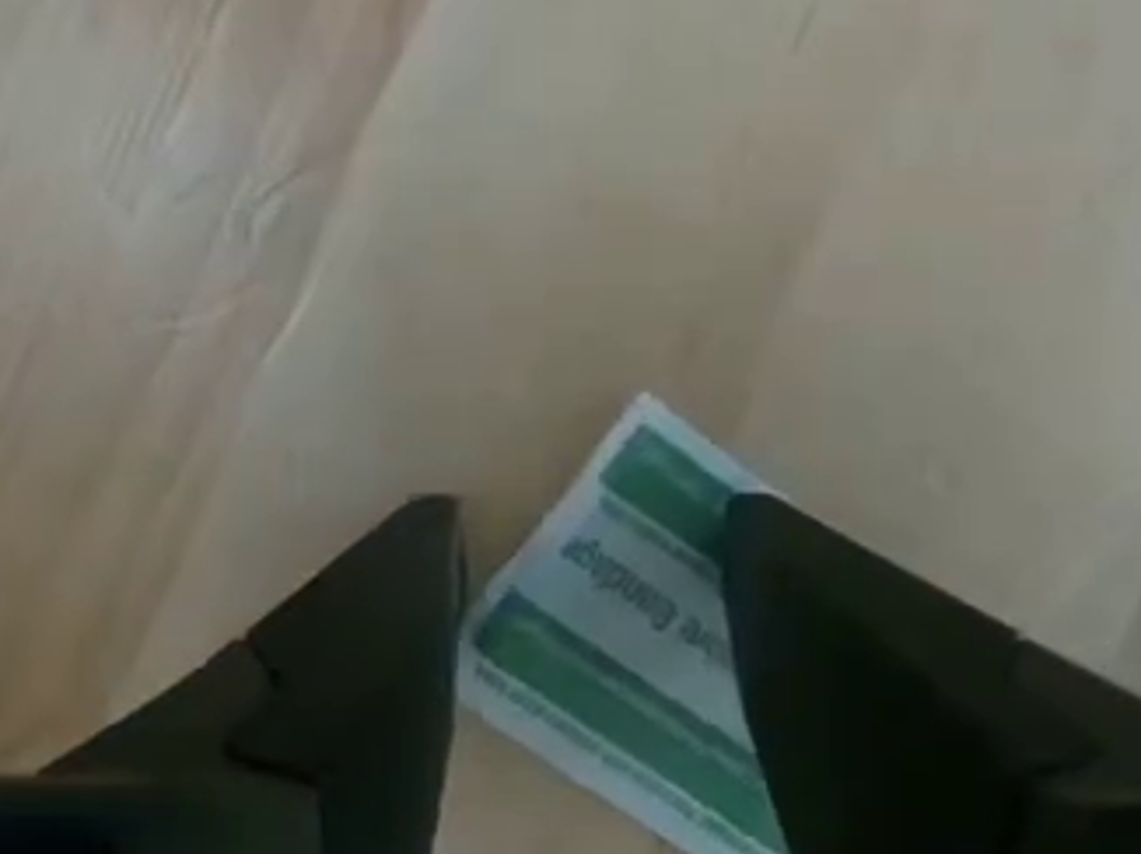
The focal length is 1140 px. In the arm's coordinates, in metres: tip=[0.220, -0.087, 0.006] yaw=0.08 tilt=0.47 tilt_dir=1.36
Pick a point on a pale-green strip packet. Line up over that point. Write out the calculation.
Pale-green strip packet: pixel (635, 663)
Spot straight below the gripper: (598, 555)
Gap right in the picture ~ 0.000 m
Gap up in the picture ~ -0.009 m
Picture right, in the arm's axes = (cos(yaw), sin(yaw)) = (cos(0.08), sin(0.08)) = (0.997, 0.080)
Picture up, in the arm's axes = (-sin(yaw), cos(yaw)) = (-0.080, 0.997)
Move = gap right * picture right + gap up * picture up = 0.000 * (0.997, 0.080) + (-0.009) * (-0.080, 0.997) = (0.001, -0.009) m
Goal = tip + move = (0.220, -0.087) + (0.001, -0.009) = (0.221, -0.096) m
Distance to move = sqrt(0.001**2 + (-0.009)**2) = 0.009 m
Lined up to begin with (within 0.02 m)? 0.009 < 0.02, so yes
